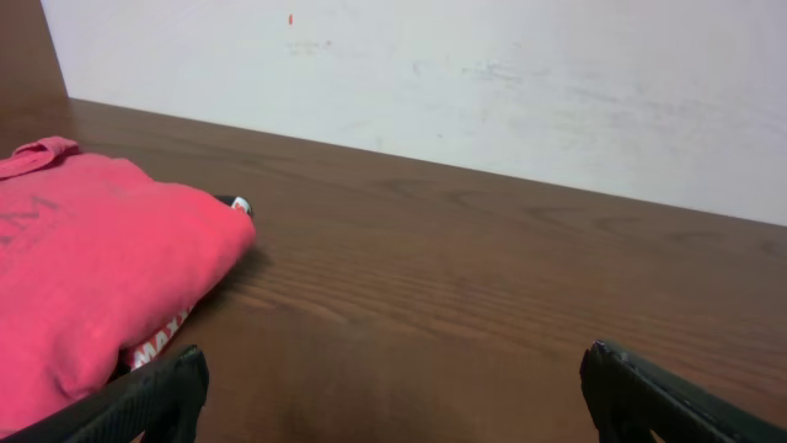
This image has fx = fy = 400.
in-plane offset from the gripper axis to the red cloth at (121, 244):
left: 173 millimeters; down: 50 millimeters
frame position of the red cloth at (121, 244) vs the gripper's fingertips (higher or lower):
higher
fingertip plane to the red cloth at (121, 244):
147 millimeters
